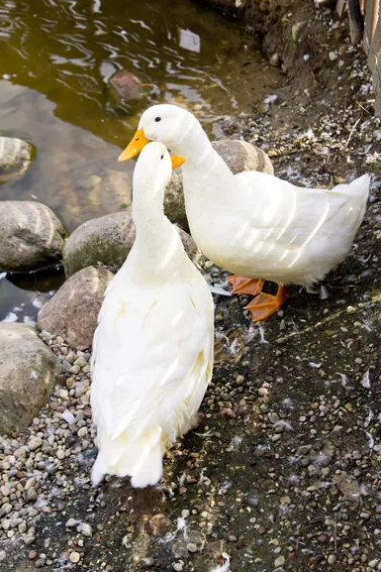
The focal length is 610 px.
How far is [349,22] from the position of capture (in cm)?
516

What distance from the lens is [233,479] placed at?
9.38 feet

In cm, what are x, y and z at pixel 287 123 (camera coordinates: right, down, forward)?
(88, -148, 555)

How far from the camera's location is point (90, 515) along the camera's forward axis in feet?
9.52

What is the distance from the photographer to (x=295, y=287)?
3.96m

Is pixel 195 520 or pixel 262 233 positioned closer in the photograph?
pixel 195 520

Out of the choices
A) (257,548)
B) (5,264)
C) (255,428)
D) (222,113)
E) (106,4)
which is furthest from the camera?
(106,4)

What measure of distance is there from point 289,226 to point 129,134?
9.65 ft

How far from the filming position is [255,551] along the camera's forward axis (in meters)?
2.54

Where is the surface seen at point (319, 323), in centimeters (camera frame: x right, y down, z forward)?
(74, 22, 350)

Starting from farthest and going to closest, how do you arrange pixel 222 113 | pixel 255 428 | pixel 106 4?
pixel 106 4
pixel 222 113
pixel 255 428

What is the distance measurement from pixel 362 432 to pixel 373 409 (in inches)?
4.8

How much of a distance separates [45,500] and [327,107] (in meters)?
3.97

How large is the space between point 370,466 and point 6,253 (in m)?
3.27

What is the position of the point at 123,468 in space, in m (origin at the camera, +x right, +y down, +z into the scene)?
(-0.29, 0.78, 2.61)

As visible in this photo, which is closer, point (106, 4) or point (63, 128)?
point (63, 128)

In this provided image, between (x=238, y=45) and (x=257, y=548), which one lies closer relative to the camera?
(x=257, y=548)

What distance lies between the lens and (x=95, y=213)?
17.4 ft

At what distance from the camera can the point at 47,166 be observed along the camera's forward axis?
18.7 ft

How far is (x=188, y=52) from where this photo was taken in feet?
21.7

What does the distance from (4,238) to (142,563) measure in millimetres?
2937

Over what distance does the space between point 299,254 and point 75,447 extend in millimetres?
1639

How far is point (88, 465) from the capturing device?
3.22m
